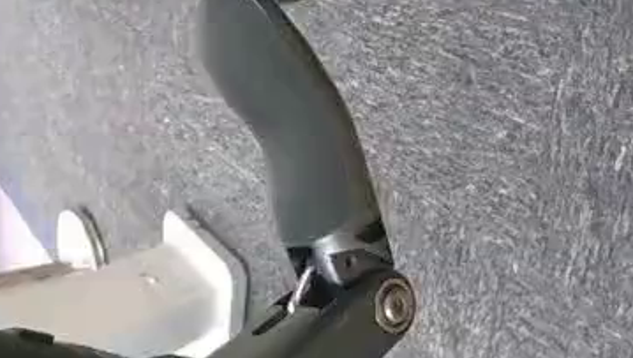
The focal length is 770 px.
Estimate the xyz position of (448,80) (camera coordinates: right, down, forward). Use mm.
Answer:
(137, -101, 781)

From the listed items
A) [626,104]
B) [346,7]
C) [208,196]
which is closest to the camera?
[626,104]

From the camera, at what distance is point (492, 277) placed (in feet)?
2.530

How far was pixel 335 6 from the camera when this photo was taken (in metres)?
0.908

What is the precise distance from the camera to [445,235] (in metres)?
0.818

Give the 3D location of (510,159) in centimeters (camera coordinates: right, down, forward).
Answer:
(18.8, -1.9, 73.1)

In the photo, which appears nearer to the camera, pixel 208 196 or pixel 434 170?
pixel 434 170

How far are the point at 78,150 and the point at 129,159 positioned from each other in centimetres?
28.5

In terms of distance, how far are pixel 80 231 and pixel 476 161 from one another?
1234 mm

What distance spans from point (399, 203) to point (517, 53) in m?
0.239

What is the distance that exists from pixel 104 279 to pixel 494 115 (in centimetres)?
75.6

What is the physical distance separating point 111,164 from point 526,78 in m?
1.116

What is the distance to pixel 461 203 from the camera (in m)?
0.792

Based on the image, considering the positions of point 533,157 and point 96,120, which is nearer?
point 533,157

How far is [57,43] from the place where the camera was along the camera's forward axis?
178.1 cm

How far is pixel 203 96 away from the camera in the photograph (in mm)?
1268

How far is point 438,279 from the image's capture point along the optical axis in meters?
0.840

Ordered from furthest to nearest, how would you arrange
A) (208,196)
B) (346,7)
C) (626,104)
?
(208,196)
(346,7)
(626,104)

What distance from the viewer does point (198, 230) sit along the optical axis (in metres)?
1.296

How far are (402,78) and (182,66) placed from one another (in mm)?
576

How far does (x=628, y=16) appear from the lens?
2.001ft

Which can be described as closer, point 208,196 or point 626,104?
point 626,104

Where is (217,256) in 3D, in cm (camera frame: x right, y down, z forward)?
(-15.7, 12.5, 123.3)
